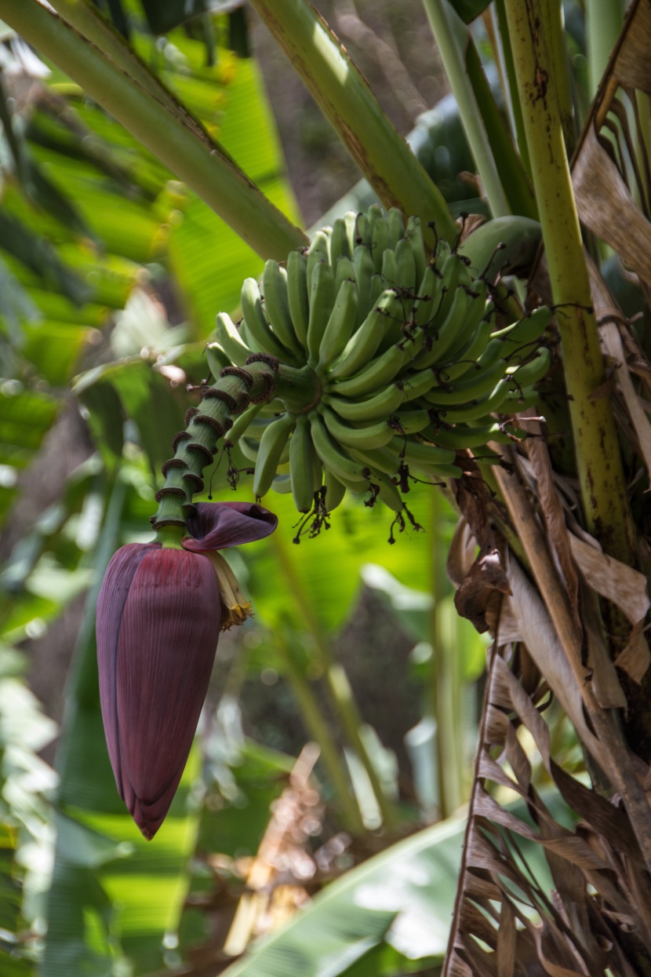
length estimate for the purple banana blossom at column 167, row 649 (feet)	1
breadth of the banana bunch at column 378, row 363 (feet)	1
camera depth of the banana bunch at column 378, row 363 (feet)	5
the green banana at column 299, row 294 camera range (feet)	5
